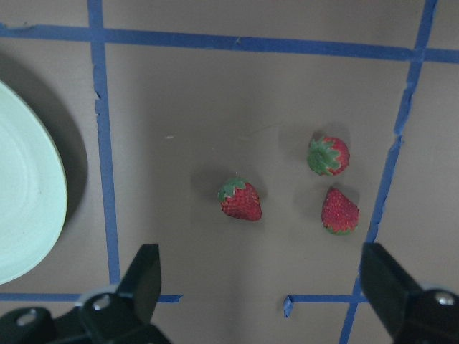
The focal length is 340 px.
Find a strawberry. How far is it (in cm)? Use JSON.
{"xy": [238, 197], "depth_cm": 26.0}
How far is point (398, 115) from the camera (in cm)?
27.1
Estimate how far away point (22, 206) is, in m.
0.271
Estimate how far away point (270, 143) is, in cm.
27.3
